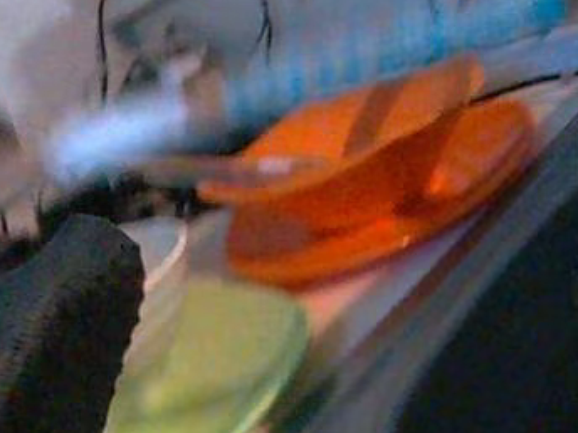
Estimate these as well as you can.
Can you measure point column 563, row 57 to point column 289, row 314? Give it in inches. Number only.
12.3

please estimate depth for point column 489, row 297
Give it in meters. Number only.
0.306

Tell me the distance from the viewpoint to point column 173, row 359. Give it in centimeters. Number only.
34.4

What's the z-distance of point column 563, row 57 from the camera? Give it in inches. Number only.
19.3

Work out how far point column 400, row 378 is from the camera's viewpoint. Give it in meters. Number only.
0.268

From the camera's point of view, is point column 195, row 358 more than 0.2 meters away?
yes

